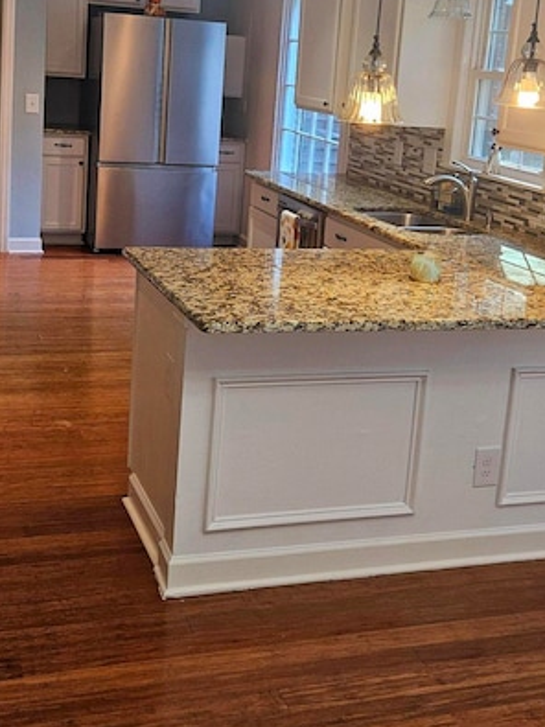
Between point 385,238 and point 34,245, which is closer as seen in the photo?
point 385,238

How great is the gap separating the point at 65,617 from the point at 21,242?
488 centimetres

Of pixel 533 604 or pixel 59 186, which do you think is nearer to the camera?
pixel 533 604

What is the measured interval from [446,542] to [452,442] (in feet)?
1.10

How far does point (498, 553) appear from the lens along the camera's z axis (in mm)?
3414

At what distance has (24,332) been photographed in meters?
5.40

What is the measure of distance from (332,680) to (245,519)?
1.79ft

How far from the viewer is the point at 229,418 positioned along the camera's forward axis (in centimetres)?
295

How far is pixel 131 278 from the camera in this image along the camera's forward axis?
686 cm

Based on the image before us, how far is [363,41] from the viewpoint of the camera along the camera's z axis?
519cm

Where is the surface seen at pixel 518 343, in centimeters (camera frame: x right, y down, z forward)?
(76, -7, 320)

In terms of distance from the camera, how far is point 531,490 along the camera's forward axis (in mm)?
3393

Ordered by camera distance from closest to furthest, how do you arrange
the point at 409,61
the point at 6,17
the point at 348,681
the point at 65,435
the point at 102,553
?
the point at 348,681 < the point at 102,553 < the point at 65,435 < the point at 409,61 < the point at 6,17

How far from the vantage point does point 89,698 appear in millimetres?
2545

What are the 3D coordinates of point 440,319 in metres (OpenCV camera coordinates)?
(0.46, -0.13, 2.83)

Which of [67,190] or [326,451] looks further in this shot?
[67,190]

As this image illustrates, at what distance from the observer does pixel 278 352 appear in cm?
294

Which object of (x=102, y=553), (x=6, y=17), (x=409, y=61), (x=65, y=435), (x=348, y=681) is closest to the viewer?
(x=348, y=681)

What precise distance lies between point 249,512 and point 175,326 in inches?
23.3

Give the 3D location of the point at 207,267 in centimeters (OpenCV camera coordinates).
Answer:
(-20, -30, 317)

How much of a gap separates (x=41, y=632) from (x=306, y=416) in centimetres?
93

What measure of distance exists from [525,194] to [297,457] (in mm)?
2133

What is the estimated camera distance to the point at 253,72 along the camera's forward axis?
26.4ft
